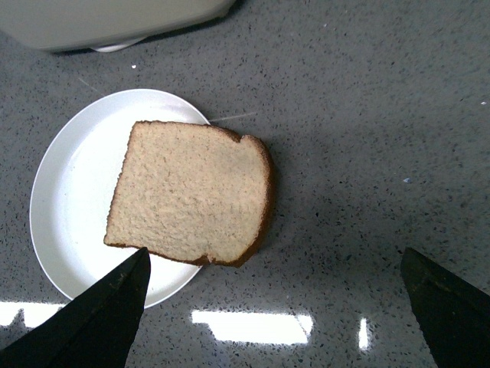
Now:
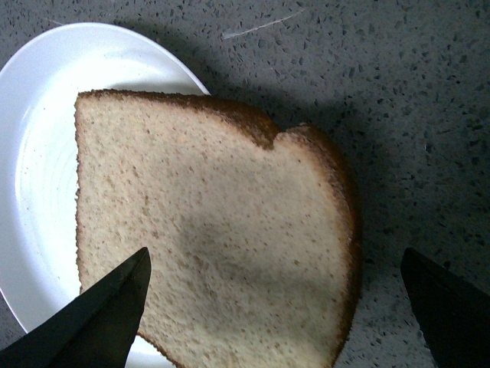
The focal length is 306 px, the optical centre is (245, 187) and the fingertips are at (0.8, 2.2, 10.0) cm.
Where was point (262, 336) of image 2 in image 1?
[226, 231]
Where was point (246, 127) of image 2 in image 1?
[229, 133]
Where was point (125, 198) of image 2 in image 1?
[155, 174]
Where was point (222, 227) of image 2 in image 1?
[211, 180]
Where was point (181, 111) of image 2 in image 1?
[200, 127]
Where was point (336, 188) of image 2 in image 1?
[264, 155]
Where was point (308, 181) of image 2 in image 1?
[253, 154]
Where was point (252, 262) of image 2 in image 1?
[225, 194]
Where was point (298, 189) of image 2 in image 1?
[249, 158]
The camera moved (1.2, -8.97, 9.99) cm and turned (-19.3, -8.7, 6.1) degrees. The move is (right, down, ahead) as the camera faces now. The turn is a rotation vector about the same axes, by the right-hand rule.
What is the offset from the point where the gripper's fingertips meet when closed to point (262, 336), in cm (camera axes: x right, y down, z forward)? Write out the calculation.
In image 1: (226, 231)
Lens distortion: small
Without the rotation = (226, 231) rotated by (19.3, 8.7, -6.1) degrees = (272, 126)
Shift in y = 126 - 336 = -210 px
Pixels from centre = 126 - 187 = -61 px
Depth = (focal length · move down - pixels from centre · move ahead) / shift = (306 · (-8.97) - (-61) · 9.99) / (-210) = (-2744.82 - (-609.39)) / (-210) = -2135.43 / (-210) = 10.2 cm
Right of the camera = (x - centre x) · depth / focal length = (262 - 245) · 10.2 / 306 = 0.6 cm
Down from the camera = (y - centre y) · depth / focal length = (336 - 187) · 10.2 / 306 = 5.0 cm
Offset = (right, down, depth) - fingertips = (0.6, 5.0, 10.2) - (0.8, 2.2, 10.0) = (-0.2, 2.8, 0.2) cm
Between the fingers? no
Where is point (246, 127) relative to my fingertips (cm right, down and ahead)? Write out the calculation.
In image 1: (229, 133)
Lens distortion: small
Without the rotation = (229, 133) rotated by (19.3, 8.7, -6.1) degrees = (264, 15)
Shift in y = 15 - 127 = -112 px
Pixels from centre = 15 - 187 = -172 px
Depth = (focal length · move down - pixels from centre · move ahead) / shift = (306 · (-8.97) - (-172) · 9.99) / (-112) = (-2744.82 - (-1718.28)) / (-112) = -1026.54 / (-112) = 9.2 cm
Right of the camera = (x - centre x) · depth / focal length = (246 - 245) · 9.2 / 306 = 0.0 cm
Down from the camera = (y - centre y) · depth / focal length = (127 - 187) · 9.2 / 306 = -1.8 cm
Offset = (right, down, depth) - fingertips = (0.0, -1.8, 9.2) - (0.8, 2.2, 10.0) = (-0.8, -4.0, -0.8) cm
Between the fingers? no
